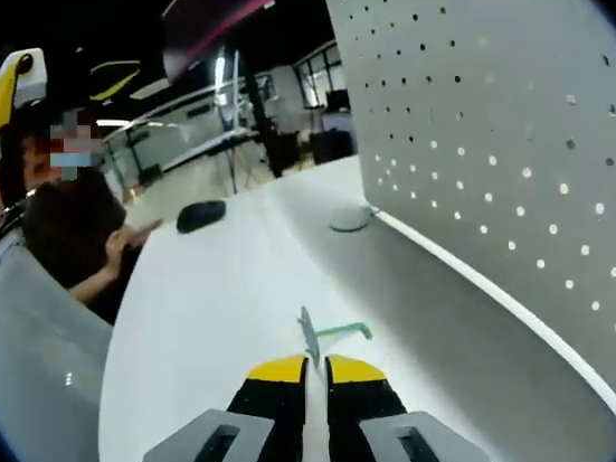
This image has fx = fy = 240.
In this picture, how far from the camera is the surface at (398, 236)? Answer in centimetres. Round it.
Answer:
23 cm.
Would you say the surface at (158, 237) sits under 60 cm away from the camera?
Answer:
Yep.
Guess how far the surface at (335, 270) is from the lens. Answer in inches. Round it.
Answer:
I'd estimate 8 in.
